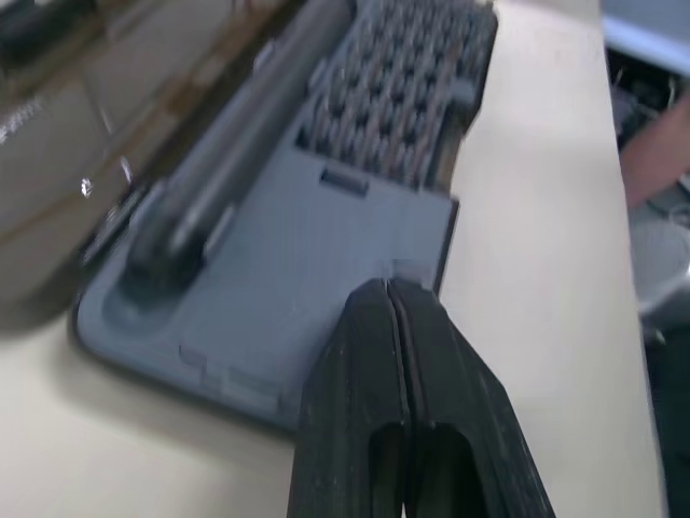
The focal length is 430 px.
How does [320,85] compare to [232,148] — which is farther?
[320,85]

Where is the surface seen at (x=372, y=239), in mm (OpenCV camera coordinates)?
(7, -6, 115)

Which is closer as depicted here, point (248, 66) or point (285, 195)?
point (285, 195)

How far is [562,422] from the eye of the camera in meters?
0.109

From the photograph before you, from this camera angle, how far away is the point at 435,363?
0.208 ft

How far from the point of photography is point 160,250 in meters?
0.095

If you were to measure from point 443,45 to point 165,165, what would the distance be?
12.1 centimetres

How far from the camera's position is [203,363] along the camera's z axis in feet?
0.294

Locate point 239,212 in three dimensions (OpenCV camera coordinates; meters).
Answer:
(-0.028, -0.013, 0.112)

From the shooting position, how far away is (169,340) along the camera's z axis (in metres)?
0.091

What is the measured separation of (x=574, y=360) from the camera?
0.393ft

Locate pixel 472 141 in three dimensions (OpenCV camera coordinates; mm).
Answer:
(47, -44, 156)

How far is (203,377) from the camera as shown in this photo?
8.8cm

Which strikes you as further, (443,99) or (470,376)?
(443,99)

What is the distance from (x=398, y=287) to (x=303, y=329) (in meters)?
0.026

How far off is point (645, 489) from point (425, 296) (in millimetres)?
82

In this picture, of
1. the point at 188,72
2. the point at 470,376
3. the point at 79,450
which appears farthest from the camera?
the point at 188,72

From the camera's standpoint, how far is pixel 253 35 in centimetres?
16.2

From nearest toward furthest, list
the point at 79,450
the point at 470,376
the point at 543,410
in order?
1. the point at 470,376
2. the point at 79,450
3. the point at 543,410

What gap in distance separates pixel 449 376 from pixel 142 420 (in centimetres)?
6.5

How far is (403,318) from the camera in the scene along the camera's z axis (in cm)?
7.1

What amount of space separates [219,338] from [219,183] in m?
0.039

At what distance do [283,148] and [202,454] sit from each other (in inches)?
3.36
